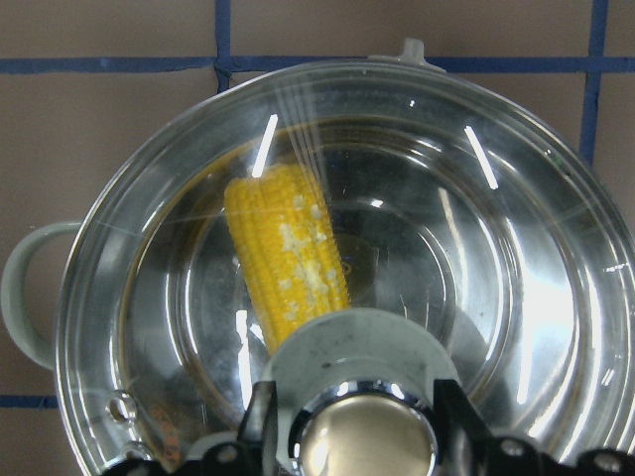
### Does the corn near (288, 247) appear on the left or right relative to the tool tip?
left

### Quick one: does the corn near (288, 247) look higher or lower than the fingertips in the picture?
higher

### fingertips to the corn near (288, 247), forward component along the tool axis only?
68mm

